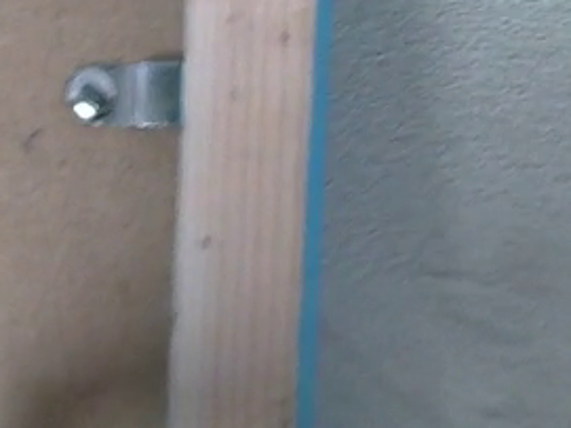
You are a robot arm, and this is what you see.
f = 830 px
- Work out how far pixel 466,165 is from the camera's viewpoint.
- ~10.6 cm
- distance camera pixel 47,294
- ~11.0 cm
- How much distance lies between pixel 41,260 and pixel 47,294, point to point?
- ~0.5 cm
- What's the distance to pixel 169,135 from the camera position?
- ~10.9 cm
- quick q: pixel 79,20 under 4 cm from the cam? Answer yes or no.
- no
